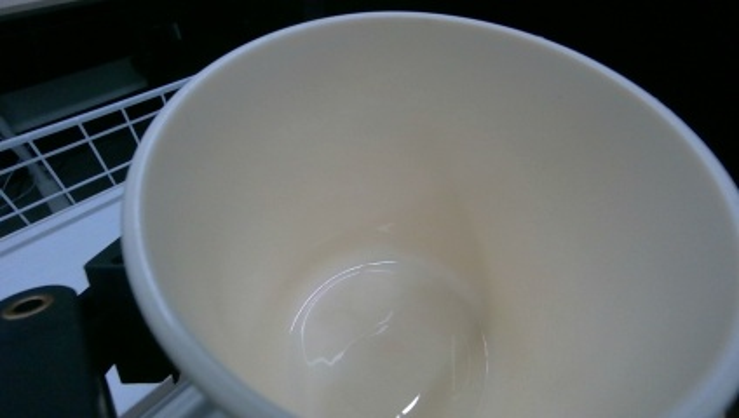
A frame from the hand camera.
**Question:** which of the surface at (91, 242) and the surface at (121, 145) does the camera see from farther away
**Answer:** surface at (121, 145)

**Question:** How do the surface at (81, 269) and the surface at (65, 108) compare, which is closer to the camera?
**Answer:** surface at (81, 269)

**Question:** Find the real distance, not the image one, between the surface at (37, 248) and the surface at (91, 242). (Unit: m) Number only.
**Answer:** 0.030

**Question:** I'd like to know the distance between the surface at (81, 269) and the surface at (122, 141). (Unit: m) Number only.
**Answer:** 1.992

